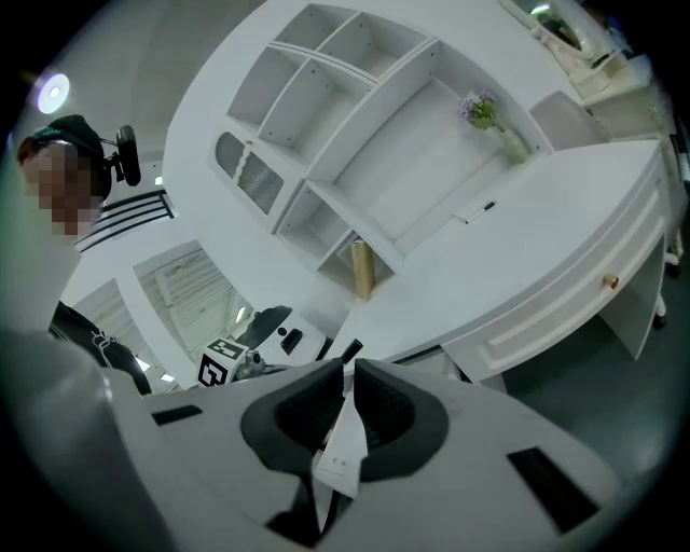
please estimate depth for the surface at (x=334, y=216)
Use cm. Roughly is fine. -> 83 centimeters
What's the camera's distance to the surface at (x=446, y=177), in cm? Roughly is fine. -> 58 centimeters
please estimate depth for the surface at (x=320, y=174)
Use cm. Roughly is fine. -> 60 centimeters
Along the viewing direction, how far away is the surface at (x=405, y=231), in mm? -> 751 millimeters
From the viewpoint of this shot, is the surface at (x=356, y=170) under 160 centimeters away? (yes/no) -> yes
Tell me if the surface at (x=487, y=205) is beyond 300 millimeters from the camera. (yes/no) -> yes
